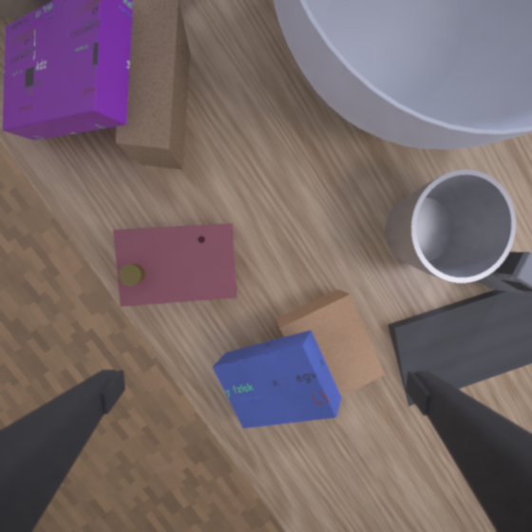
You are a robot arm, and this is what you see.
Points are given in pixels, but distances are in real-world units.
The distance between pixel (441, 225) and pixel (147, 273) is 24.9 cm.
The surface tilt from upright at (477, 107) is 45°.
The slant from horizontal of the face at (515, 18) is 45°.
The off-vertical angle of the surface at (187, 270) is 90°.
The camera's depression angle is 83°.
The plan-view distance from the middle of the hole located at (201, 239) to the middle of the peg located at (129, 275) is 5.6 cm.
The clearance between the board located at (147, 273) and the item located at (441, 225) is 12.7 cm.
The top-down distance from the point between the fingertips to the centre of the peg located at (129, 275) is 9.1 cm.
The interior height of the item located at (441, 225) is 5.0 cm.
